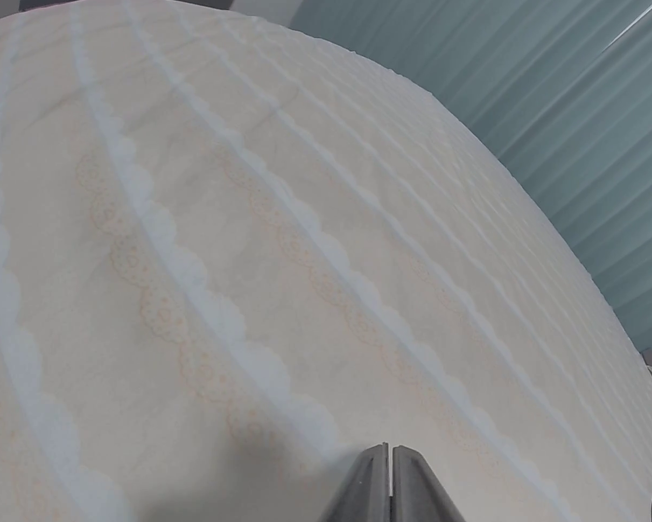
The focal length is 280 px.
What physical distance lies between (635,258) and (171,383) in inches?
62.49

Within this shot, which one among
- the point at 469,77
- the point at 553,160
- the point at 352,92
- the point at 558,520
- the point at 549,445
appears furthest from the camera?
the point at 469,77

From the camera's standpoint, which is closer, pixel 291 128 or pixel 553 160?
pixel 291 128

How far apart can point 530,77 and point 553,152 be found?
356 mm

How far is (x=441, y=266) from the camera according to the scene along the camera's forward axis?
0.724ft

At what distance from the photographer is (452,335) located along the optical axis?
0.173 m

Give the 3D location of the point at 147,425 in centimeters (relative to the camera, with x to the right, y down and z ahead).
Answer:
(-6.4, 5.2, 8.0)

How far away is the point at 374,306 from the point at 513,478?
5.72 inches

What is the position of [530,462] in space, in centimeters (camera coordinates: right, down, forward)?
(13.7, 13.8, 12.8)

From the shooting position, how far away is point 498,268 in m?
0.282

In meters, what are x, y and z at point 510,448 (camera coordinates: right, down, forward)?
(0.117, 0.121, 0.130)

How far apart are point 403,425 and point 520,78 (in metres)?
1.485

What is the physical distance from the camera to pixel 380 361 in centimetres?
13.6

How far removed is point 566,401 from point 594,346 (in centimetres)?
26.9

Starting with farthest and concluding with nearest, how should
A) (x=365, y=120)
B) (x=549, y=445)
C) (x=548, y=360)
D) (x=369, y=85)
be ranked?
(x=369, y=85) > (x=365, y=120) > (x=548, y=360) > (x=549, y=445)

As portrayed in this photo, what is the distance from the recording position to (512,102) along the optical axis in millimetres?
1026

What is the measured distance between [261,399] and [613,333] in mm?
926

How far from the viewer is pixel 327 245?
0.173m

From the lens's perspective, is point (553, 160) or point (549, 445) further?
point (553, 160)

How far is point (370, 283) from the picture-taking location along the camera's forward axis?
16.9cm

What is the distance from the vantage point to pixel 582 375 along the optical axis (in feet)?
0.800

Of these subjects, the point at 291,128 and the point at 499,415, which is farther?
the point at 291,128

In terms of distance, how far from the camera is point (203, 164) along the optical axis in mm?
170
